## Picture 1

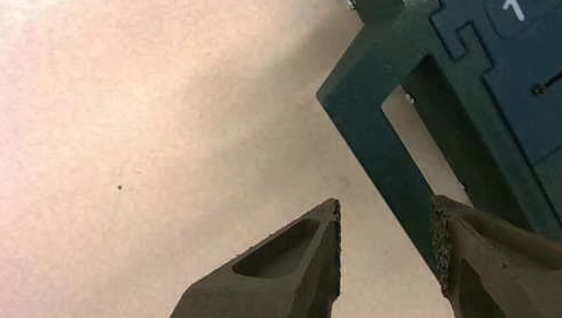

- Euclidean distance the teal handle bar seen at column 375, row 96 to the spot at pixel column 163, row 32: 12 centimeters
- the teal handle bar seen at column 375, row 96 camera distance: 15 centimeters
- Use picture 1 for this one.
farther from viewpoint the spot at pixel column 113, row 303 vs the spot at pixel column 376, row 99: the spot at pixel column 113, row 303
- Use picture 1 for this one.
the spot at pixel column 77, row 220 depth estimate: 25 centimeters
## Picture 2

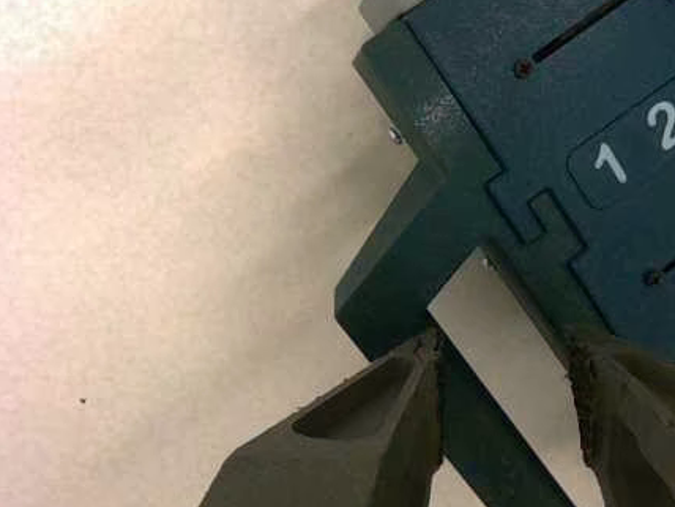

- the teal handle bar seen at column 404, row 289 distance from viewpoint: 13 centimeters
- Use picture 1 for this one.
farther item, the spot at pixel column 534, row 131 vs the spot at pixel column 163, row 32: the spot at pixel column 163, row 32
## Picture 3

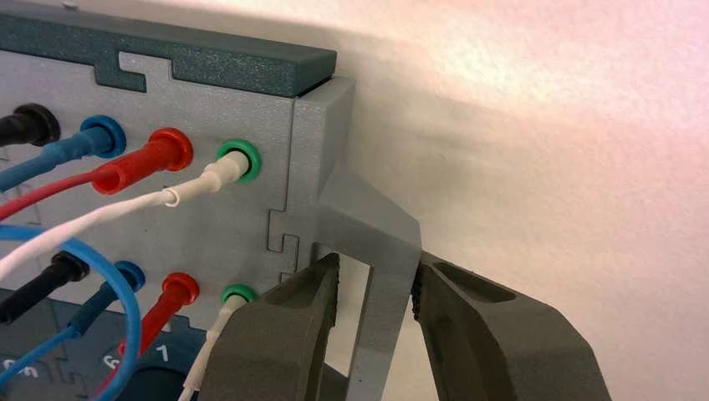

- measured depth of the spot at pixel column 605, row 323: 22 centimeters
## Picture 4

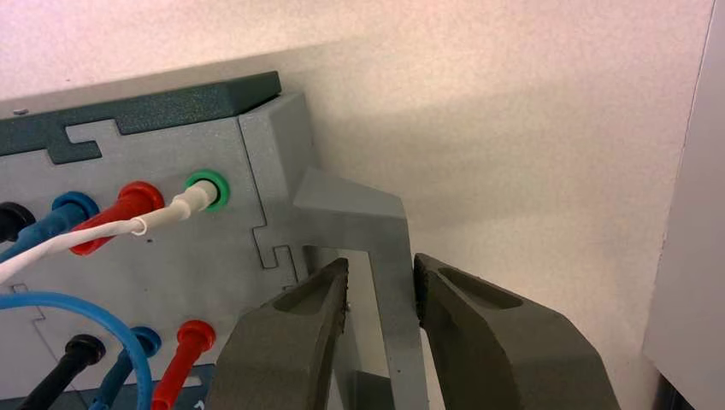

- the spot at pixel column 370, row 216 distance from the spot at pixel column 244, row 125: 5 centimeters
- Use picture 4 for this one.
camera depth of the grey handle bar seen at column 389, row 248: 12 centimeters
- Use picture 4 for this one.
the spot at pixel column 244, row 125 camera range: 11 centimeters
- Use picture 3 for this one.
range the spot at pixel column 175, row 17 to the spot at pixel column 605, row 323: 31 centimeters
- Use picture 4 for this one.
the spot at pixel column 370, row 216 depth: 12 centimeters
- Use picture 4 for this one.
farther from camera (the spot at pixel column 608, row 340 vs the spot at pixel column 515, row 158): the spot at pixel column 608, row 340
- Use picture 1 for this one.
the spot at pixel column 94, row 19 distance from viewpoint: 22 centimeters
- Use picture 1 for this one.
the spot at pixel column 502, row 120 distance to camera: 15 centimeters
